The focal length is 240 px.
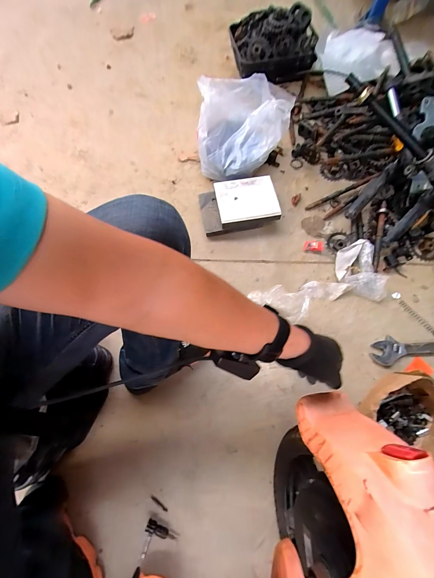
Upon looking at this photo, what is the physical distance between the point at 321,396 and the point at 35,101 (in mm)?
1526

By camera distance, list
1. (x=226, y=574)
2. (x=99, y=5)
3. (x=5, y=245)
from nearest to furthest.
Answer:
(x=5, y=245) → (x=226, y=574) → (x=99, y=5)

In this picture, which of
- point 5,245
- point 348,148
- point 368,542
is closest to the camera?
point 5,245

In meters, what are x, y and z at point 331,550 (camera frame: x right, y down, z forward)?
(0.166, 0.379, 0.351)

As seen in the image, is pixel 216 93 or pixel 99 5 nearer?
pixel 216 93

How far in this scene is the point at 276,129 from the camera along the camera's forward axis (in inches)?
30.93

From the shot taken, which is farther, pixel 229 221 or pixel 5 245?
pixel 229 221

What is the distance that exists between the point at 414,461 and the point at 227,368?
0.226m

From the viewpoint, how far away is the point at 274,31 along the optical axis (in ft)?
3.086

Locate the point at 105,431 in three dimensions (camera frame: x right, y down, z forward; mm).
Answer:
(-277, 356, 603)

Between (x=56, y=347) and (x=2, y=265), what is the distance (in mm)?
223

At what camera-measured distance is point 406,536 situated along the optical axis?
0.239m

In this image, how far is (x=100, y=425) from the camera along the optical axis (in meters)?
0.608

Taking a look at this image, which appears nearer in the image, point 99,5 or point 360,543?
point 360,543

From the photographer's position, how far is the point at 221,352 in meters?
0.327

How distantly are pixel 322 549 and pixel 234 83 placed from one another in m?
1.138

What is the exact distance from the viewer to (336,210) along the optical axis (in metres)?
0.788

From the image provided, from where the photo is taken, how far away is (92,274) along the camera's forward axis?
0.174m

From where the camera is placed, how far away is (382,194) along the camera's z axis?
784 millimetres

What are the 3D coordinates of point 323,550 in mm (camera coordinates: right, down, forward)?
(159, 391, 362)

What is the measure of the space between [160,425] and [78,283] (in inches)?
22.05

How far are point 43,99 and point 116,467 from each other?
1440 mm

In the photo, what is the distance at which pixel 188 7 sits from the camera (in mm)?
1233
